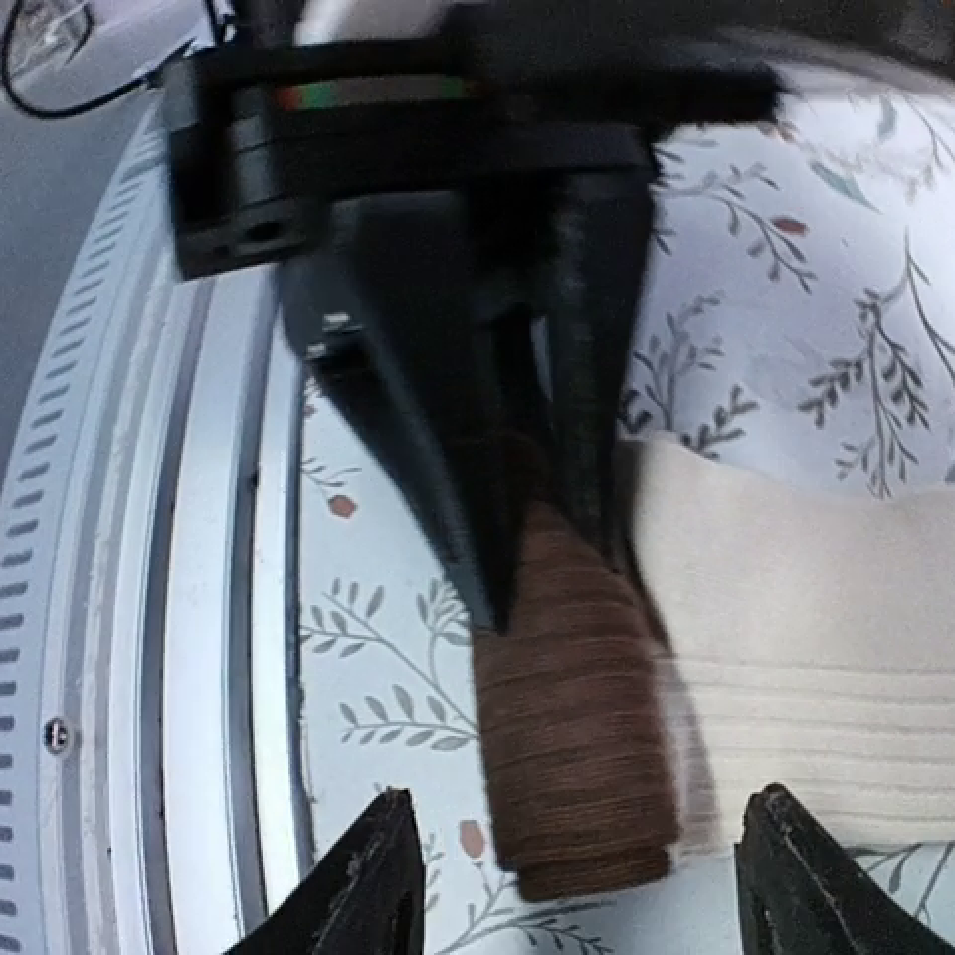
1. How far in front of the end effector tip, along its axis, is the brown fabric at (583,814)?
About 0.5 cm along the axis.
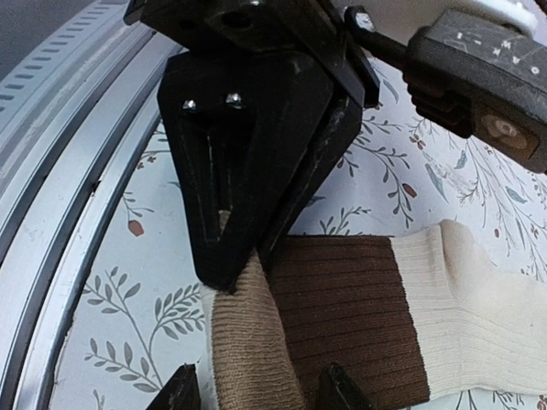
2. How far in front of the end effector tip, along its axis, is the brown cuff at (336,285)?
About 4.0 cm along the axis.
